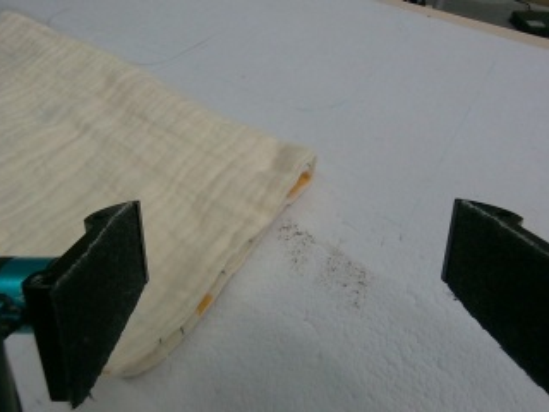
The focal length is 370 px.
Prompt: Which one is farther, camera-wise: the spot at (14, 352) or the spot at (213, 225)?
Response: The spot at (213, 225)

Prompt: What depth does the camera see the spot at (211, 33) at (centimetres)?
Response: 32 cm

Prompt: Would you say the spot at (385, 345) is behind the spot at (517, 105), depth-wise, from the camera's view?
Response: No

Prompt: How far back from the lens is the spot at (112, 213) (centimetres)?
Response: 9 cm

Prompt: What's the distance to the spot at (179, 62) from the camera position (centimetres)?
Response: 28 cm

